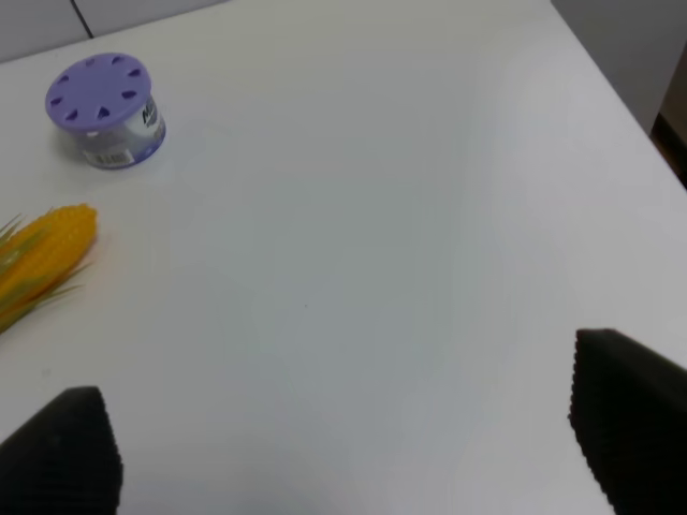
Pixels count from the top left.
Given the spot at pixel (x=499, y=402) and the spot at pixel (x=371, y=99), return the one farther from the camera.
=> The spot at pixel (x=371, y=99)
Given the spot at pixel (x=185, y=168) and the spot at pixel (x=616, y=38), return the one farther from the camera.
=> The spot at pixel (x=616, y=38)
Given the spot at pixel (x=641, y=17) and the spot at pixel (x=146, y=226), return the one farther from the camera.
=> The spot at pixel (x=641, y=17)
